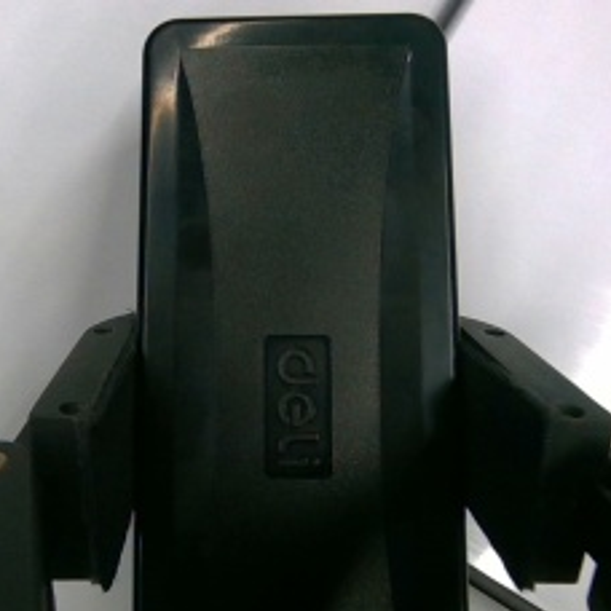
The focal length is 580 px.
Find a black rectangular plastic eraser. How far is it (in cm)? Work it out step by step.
Location: (298, 475)
Edges: (143, 330), (454, 327)
Apparent span = √((454 - 143)² + (330 - 327)²) = 311 px
Real span ≈ 4.3 cm
Depth = focal length · real span / apparent span = 580 · 4.3 / 311 = 8.0 cm
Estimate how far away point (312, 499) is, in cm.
7.7
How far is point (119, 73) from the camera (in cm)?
13.7
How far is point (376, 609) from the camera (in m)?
0.076
